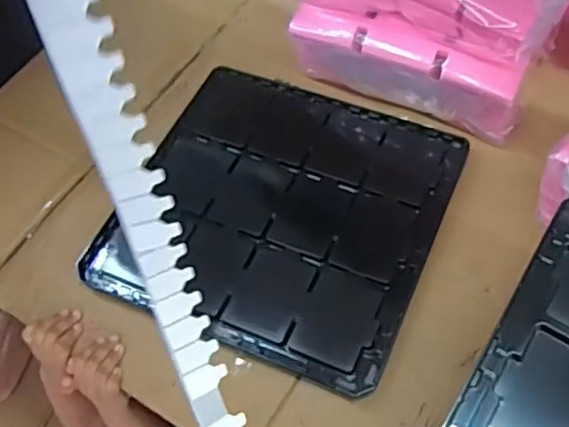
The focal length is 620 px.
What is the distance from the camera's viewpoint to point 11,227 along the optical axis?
873mm

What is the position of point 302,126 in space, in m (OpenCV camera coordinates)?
(0.027, -0.115, 0.819)

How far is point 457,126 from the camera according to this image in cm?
79.1

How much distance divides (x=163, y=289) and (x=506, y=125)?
1.698 feet

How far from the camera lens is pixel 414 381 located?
67.0 centimetres

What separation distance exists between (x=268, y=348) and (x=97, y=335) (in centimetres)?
21.6

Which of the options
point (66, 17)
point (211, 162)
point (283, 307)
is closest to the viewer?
point (66, 17)

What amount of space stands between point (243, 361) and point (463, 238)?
287 mm

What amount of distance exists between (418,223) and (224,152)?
268 millimetres

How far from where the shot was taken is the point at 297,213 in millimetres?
767

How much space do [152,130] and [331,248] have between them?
0.296m

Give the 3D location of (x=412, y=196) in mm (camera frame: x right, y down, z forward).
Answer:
(161, -22, 756)

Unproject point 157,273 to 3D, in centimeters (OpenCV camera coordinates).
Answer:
(-7.6, 3.6, 41.1)

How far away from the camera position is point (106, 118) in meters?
0.330

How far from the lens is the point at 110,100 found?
325 mm

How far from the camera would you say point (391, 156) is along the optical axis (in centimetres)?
78.1

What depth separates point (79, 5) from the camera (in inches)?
11.10

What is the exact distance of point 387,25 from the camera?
2.401ft

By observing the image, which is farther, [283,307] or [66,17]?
[283,307]

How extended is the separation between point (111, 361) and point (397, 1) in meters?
0.524

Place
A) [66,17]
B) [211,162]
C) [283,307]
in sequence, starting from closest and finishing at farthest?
[66,17], [283,307], [211,162]
